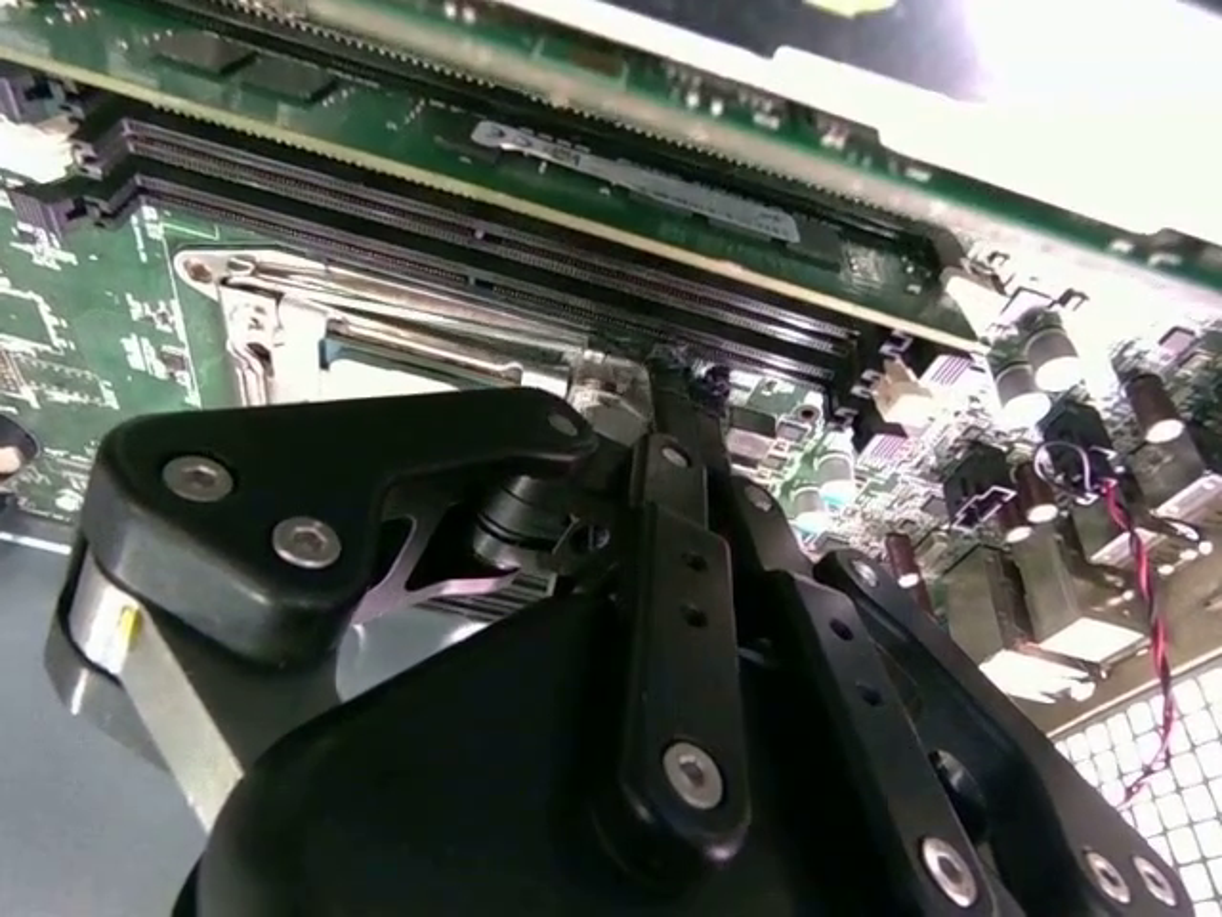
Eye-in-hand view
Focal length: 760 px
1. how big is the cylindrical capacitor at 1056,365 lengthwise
1.2 cm
